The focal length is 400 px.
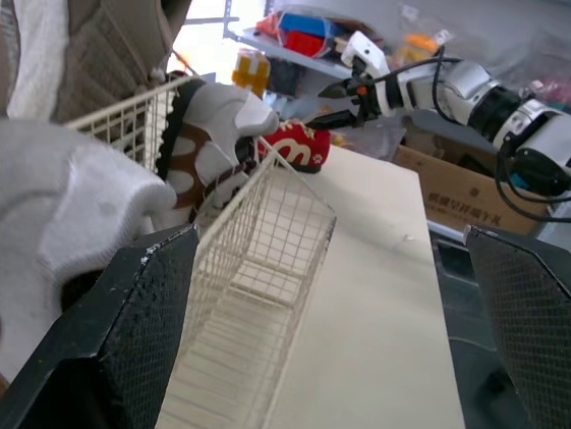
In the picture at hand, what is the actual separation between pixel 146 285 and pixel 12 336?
0.066 metres

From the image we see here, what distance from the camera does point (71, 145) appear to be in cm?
11.7

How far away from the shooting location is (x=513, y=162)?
444mm

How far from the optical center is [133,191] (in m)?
0.116

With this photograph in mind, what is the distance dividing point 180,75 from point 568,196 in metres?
0.431

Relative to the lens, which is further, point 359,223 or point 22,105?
point 359,223

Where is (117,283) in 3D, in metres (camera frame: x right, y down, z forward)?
(-0.028, 0.011, 0.067)

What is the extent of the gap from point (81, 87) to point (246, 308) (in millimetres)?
231

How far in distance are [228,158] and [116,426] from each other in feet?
0.693

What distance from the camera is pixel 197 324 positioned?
13.48 inches

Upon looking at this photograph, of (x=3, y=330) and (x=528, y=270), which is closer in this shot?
(x=528, y=270)

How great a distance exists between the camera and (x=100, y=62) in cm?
22.4

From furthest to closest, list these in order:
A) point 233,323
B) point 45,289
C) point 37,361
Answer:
1. point 233,323
2. point 45,289
3. point 37,361

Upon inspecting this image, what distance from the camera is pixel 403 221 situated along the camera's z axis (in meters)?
0.586

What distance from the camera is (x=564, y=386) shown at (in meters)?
0.066

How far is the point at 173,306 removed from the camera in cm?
8.6

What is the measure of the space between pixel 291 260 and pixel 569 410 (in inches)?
15.20

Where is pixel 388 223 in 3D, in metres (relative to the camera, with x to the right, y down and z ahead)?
(0.147, 0.012, 0.568)

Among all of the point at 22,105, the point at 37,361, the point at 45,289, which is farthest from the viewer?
the point at 22,105

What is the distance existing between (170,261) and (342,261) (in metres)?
0.398

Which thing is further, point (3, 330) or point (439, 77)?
point (439, 77)

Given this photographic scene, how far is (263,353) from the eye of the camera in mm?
340

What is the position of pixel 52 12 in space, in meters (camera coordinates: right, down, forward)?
(-0.128, -0.111, 0.219)
